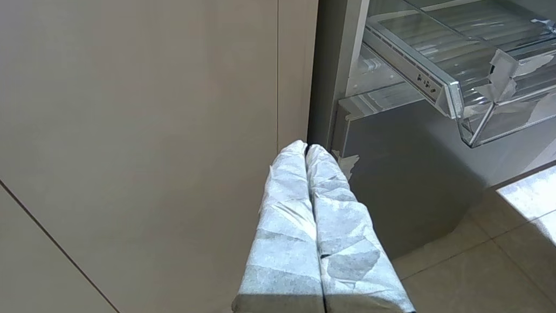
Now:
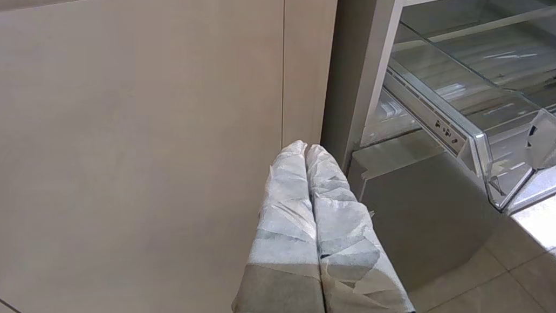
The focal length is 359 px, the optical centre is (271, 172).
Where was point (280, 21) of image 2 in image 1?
out of view
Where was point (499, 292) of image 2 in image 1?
[483, 258]
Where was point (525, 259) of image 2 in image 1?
[508, 228]
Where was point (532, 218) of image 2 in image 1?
[516, 193]
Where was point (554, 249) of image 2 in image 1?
[536, 219]
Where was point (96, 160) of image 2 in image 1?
[122, 91]
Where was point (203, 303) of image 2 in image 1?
[208, 249]
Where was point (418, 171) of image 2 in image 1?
[396, 118]
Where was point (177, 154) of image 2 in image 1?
[188, 91]
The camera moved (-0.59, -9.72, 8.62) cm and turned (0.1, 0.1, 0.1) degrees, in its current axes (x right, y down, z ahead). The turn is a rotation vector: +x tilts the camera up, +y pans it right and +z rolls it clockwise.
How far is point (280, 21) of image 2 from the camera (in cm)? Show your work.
Match in image 1: out of view, so can't triangulate
Depth ≈ 38.5 cm
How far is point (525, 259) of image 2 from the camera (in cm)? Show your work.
Match in image 1: (508, 228)
Lens distortion: small
Without the rotation = (508, 228) rotated by (-0.1, -0.1, -0.1) degrees = (507, 228)
Shift in y = 228 - 259 = -31 px
Pixels from centre = 228 - 172 = 56 px
Depth = (focal length · move down - pixels from centre · move ahead) / shift = (359 · (-9.72) - 56 · 8.62) / (-31) = (-3489.48 - 482.72) / (-31) = -3972.2 / (-31) = 128.1 cm
